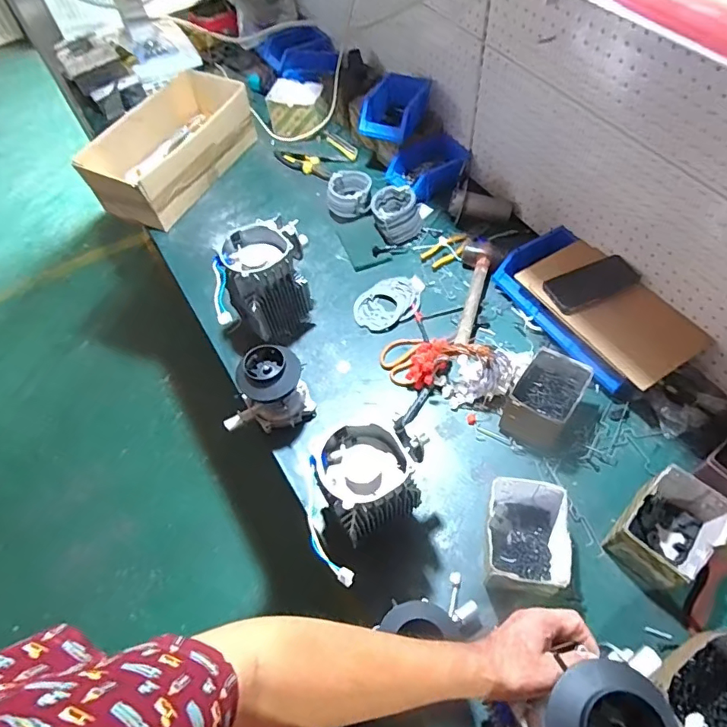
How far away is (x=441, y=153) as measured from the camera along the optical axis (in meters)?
1.23

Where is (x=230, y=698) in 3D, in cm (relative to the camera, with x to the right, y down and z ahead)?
(-8.2, 21.0, 31.0)

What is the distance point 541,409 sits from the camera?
845 millimetres

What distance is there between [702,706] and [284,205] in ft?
4.11

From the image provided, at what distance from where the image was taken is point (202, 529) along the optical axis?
1522 millimetres

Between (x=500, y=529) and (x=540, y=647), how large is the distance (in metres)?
0.32

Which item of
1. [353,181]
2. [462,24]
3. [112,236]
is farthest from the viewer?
[112,236]

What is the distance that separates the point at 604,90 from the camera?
0.82 meters

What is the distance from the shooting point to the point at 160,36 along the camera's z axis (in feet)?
5.93

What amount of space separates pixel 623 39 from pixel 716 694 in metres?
0.95

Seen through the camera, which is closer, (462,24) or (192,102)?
(462,24)

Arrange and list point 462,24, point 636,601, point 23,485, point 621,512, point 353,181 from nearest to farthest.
point 636,601, point 621,512, point 462,24, point 353,181, point 23,485

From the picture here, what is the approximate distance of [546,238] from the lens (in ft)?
3.37

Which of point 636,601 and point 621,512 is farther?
point 621,512

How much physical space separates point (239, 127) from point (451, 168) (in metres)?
0.59

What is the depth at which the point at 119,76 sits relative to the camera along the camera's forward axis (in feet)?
5.10

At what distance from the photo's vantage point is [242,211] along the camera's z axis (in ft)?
4.27

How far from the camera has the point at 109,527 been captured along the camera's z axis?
1.56 m

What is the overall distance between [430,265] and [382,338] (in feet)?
0.73

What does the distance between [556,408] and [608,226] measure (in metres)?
0.38

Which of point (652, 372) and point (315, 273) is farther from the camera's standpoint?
point (315, 273)

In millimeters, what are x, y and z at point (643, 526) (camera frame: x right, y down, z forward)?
(441, 256, 743)

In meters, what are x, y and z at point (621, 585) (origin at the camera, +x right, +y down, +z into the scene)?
(0.399, 0.343, 0.728)
